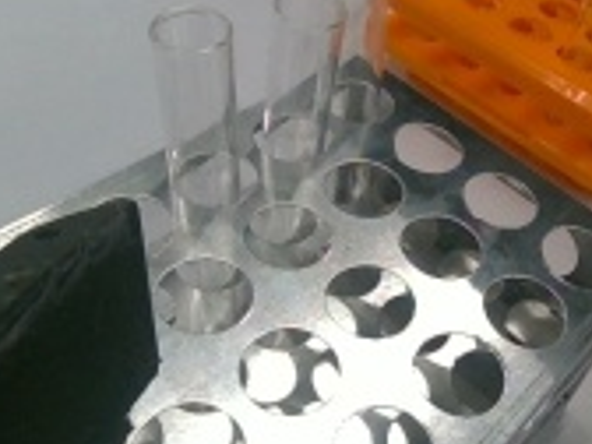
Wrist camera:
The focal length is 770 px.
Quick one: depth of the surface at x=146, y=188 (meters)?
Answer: 0.174 meters
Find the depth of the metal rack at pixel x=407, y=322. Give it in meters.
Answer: 0.154 meters
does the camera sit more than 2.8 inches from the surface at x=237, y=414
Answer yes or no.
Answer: Yes
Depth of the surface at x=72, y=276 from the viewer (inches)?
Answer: 3.0 inches
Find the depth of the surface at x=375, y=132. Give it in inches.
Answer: 7.6 inches
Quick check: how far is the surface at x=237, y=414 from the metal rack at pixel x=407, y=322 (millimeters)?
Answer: 38 millimeters
